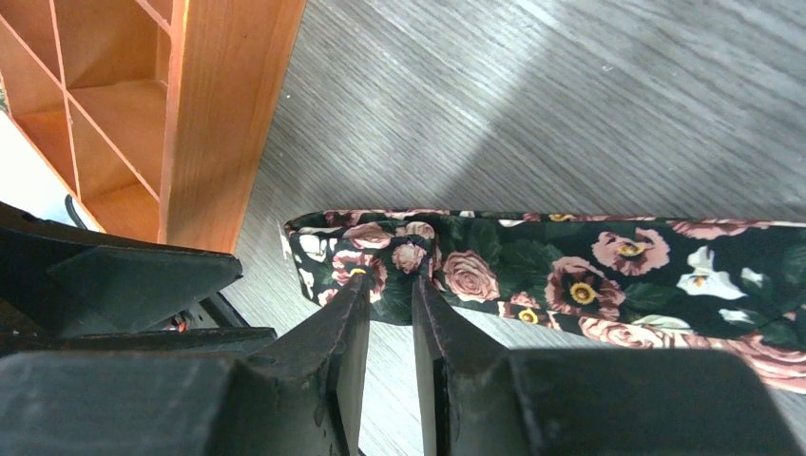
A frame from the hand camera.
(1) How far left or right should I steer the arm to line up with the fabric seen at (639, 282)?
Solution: It's 6.9 centimetres to the right.
